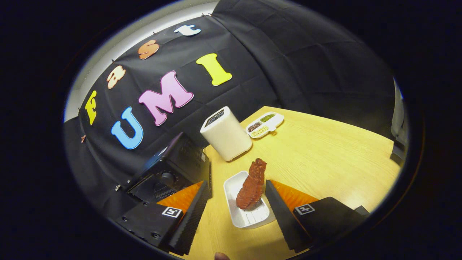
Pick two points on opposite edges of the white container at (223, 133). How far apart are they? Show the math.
Physical size: about 12.0 cm
Opposite edges: (212, 146), (240, 124)
Apparent size = sqrt((240 - 212)^2 + (146 - 124)^2) = 36 px
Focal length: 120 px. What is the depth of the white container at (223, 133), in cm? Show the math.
Distance from the camera = focal length * physical size / apparent size = 120 * 12.0 / 36 = 40.0 cm
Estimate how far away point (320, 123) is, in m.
0.285
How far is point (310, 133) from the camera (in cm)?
28.3
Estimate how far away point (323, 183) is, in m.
0.145
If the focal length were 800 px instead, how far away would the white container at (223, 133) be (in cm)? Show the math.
Distance from the camera = focal length * physical size / apparent size = 800 * 12.0 / 36 = 266.7 cm
